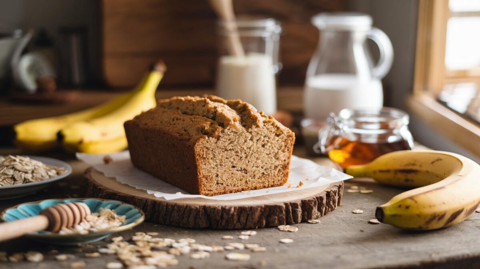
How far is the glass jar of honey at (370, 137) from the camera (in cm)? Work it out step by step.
Opposite edges: (313, 149), (411, 133)
True size: about 11.5 cm
Size in pixels = sqrt((411 - 313)^2 + (149 - 133)^2) = 99 px
Focal length: about 1110 px
Depth = focal length * true size / size in pixels = 1110 * 11.5 / 99 = 128.9 cm
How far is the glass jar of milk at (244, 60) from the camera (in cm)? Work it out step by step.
Opposite edges: (269, 18), (267, 114)
True size: about 13.1 cm
Size in pixels = sqrt((269 - 267)^2 + (114 - 18)^2) = 96 px
Depth = focal length * true size / size in pixels = 1110 * 13.1 / 96 = 151.5 cm
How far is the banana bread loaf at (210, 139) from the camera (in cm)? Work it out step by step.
Opposite edges: (127, 143), (294, 143)
True size: about 17.6 cm
Size in pixels = 294 - 127 = 167 px
Depth = focal length * true size / size in pixels = 1110 * 17.6 / 167 = 117.0 cm
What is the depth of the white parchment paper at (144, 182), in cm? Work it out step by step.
Opposite edges: (96, 170), (351, 178)
True size: about 27.8 cm
Size in pixels = sqrt((351 - 96)^2 + (178 - 170)^2) = 255 px
Depth = focal length * true size / size in pixels = 1110 * 27.8 / 255 = 121.0 cm
